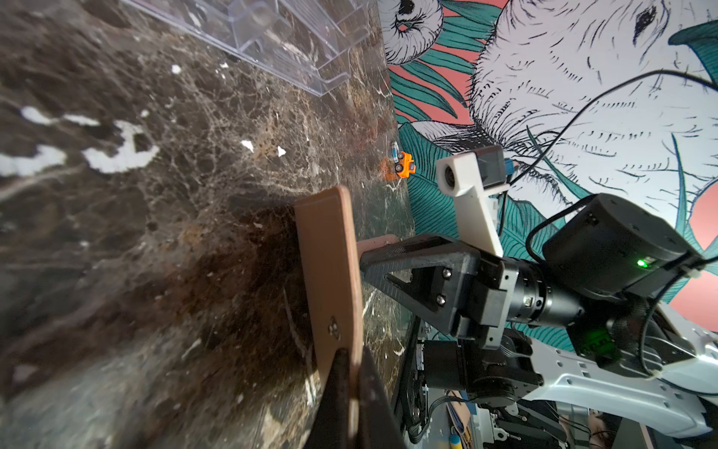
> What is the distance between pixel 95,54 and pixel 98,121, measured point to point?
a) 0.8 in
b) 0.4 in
a)
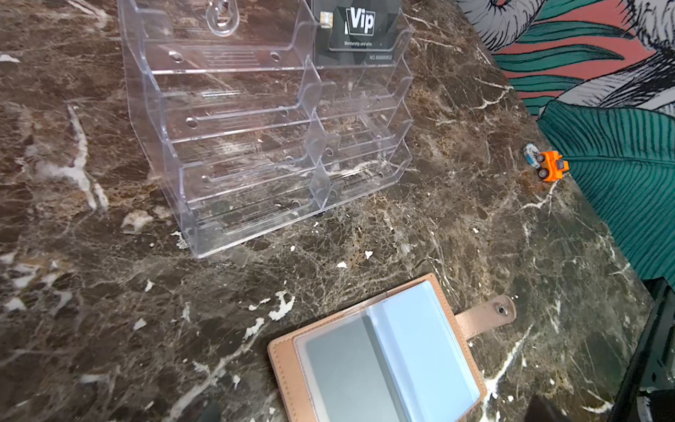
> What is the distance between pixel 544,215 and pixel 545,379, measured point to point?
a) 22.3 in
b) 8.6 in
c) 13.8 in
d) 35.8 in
b)
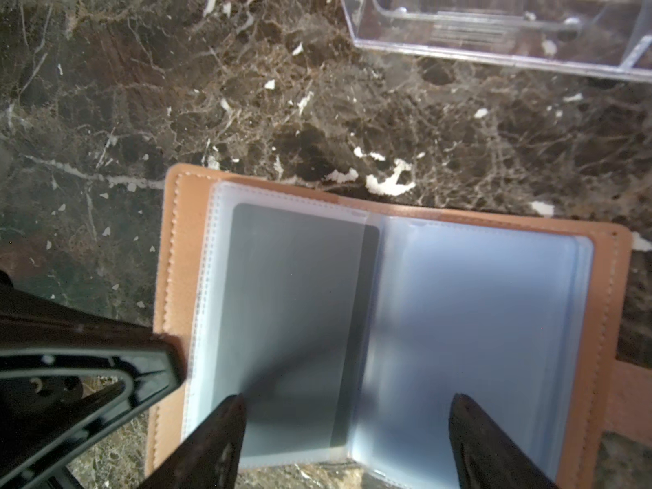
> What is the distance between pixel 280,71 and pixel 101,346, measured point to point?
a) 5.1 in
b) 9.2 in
a)
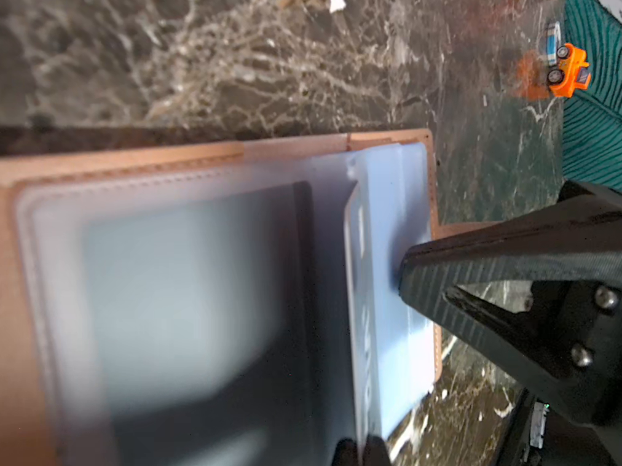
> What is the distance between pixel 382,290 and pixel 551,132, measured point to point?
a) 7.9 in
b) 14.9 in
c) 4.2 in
b)
